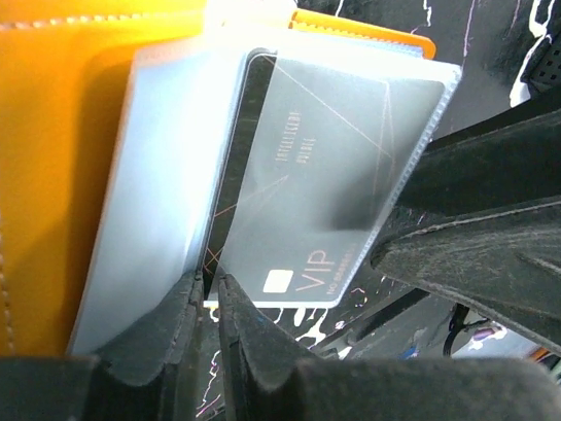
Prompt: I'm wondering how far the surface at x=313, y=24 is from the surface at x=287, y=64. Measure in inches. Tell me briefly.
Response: Roughly 0.9 inches in a straight line.

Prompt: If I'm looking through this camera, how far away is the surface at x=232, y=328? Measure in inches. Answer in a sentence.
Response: I'd say 3.7 inches.

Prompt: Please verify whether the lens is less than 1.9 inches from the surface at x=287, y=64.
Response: nope

